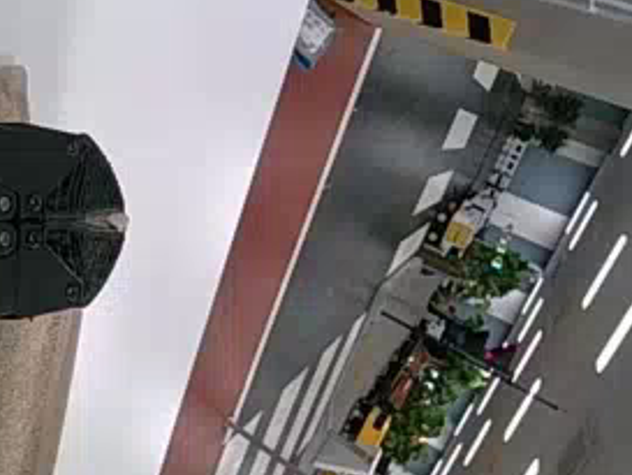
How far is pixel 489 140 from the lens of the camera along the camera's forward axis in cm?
1067.0

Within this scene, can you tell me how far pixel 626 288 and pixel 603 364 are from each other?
1.24 meters

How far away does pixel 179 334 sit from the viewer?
0.58m

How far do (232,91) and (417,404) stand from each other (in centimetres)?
1182.3

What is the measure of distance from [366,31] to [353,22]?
9.29 inches

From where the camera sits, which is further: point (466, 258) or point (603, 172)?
point (603, 172)

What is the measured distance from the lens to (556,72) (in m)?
2.02

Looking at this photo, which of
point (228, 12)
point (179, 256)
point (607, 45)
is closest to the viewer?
point (228, 12)

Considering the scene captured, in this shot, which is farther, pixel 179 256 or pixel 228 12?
pixel 179 256

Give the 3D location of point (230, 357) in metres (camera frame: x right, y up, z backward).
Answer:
(-0.549, -0.764, -3.191)

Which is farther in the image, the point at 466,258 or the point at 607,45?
the point at 466,258

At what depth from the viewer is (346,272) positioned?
4872 mm

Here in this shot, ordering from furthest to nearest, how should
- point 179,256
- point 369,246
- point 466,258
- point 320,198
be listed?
point 466,258 > point 369,246 > point 320,198 > point 179,256

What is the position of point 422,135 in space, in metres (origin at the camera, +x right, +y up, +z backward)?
(1.091, 1.055, -5.207)

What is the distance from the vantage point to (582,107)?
13.45m

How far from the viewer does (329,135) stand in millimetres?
3031

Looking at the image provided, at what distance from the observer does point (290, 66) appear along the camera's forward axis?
2.25 metres

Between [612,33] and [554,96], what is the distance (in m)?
13.44

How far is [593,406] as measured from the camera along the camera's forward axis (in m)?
5.56

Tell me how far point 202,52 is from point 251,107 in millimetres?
103

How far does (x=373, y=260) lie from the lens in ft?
18.94

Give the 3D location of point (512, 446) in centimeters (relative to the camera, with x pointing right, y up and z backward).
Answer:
(306.2, -325.5, -807.9)

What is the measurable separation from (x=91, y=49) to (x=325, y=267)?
12.896 feet
